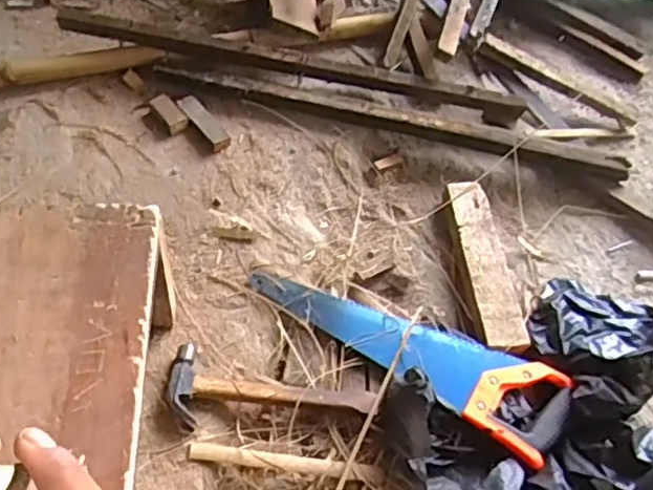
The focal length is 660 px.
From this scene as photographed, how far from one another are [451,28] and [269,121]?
1.091 feet

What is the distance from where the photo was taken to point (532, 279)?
0.96 m

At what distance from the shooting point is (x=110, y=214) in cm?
63.6

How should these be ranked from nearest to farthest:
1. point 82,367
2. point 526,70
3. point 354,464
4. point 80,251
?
point 82,367 → point 80,251 → point 354,464 → point 526,70

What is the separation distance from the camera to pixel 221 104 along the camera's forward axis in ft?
3.38

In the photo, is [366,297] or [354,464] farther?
[366,297]

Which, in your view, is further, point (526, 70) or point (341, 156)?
point (526, 70)

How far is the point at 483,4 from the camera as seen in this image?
1.16 m

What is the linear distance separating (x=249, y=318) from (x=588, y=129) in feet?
2.22

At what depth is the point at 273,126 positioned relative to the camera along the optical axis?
3.361 ft

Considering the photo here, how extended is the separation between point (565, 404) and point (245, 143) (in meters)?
0.56

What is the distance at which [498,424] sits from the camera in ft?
2.59

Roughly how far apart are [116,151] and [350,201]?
1.186 ft

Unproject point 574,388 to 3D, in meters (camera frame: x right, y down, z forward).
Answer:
(0.289, 0.168, 0.810)

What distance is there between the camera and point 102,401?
1.746 feet

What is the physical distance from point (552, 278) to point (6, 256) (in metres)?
0.72

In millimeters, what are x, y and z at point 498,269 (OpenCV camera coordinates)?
(230, 32, 921)

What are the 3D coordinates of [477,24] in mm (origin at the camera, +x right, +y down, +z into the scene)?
(250, -369, 1124)

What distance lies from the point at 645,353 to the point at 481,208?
0.929 feet

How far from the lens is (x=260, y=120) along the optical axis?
1.02 m

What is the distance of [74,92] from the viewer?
3.348 feet

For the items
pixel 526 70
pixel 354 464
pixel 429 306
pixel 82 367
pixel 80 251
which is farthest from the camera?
pixel 526 70

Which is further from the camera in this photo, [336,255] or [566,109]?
[566,109]
